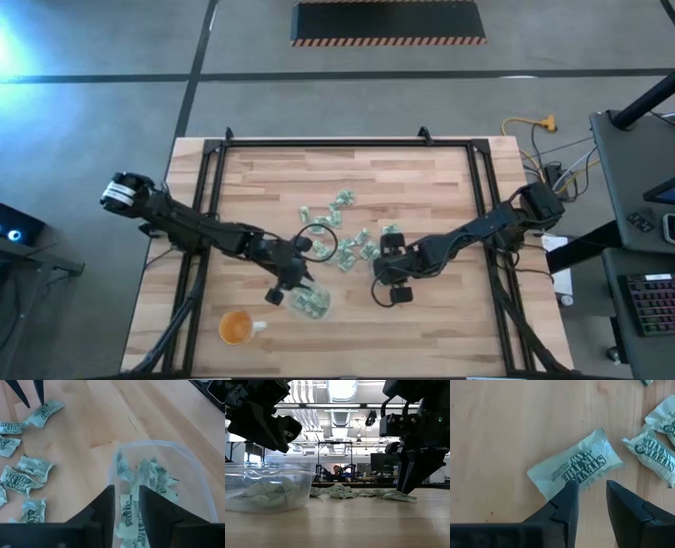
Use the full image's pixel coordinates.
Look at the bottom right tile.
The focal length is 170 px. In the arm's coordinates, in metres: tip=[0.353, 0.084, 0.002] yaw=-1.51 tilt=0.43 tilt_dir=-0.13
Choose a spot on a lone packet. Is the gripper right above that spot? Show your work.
Lone packet: pixel (560, 480)
Where the gripper would land: (592, 487)
Error right in the picture ≈ -0.023 m
Error up in the picture ≈ 0.005 m
Picture right, in the arm's axes = (cos(yaw), sin(yaw)) = (cos(-1.51), sin(-1.51)) = (0.061, -0.998)
Picture up, in the arm's axes = (-sin(yaw), cos(yaw)) = (0.998, 0.061)
Move = error right × picture right + error up × picture up = -0.023 × (0.061, -0.998) + 0.005 × (0.998, 0.061) = (0.004, 0.023) m
Target = tip + move = (0.353, 0.084) + (0.004, 0.023) = (0.357, 0.107) m
Distance to move = √(0.004² + 0.023²) = 0.023 m
Lined up (within 0.02 m)? 0.023 ≥ 0.02, so no
